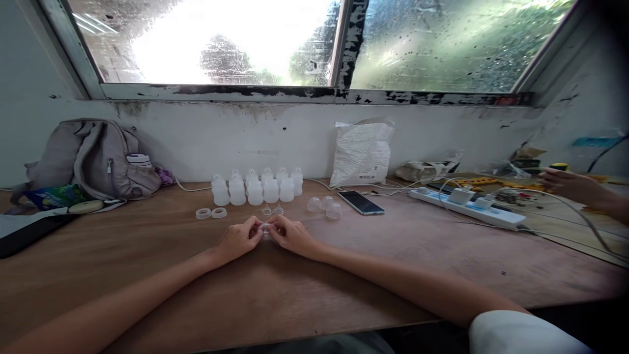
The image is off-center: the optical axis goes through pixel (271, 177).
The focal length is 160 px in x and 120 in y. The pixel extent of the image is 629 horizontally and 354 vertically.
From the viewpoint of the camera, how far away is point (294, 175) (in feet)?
1.761

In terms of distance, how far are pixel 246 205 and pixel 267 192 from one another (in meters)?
0.091

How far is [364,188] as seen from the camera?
634mm

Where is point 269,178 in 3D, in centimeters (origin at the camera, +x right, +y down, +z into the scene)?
(-0.7, 0.3, 51.4)

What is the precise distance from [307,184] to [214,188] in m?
0.386

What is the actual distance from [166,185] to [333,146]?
2.460 ft

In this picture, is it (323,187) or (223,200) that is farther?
(323,187)

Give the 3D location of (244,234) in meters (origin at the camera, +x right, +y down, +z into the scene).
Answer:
(-0.052, 0.148, 0.305)

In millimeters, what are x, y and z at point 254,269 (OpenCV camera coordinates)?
(-31, 224, 288)

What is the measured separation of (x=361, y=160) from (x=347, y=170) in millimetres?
70

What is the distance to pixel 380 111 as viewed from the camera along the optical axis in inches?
24.79

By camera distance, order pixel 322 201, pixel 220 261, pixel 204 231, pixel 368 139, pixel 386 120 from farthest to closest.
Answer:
pixel 386 120 > pixel 368 139 > pixel 322 201 > pixel 204 231 > pixel 220 261

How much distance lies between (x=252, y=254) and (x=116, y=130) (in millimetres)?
661

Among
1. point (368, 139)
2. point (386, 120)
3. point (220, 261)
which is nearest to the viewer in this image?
point (220, 261)

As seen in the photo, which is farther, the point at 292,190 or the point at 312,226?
the point at 292,190

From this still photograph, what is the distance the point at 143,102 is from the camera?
54.7 centimetres

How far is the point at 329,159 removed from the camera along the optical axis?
0.715 meters

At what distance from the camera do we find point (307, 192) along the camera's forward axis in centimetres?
60.5

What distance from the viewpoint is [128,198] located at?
0.575 m

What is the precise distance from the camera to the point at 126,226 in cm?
40.9

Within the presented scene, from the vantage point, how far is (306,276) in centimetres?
27.3

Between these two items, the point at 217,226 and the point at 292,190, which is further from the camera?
the point at 292,190

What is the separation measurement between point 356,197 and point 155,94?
0.879m
